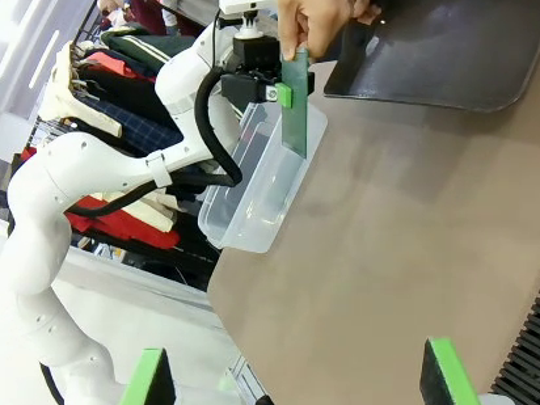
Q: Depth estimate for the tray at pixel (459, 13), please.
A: The tray at pixel (459, 13) sits about 55.7 cm away.
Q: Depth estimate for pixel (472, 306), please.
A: Pixel (472, 306) sits about 45.1 cm away.
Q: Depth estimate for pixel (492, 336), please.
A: Pixel (492, 336) sits about 41.4 cm away.
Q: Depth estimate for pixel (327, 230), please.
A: Pixel (327, 230) sits about 75.0 cm away.
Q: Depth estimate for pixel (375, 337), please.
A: Pixel (375, 337) sits about 56.0 cm away.
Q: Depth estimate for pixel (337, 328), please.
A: Pixel (337, 328) sits about 63.2 cm away.
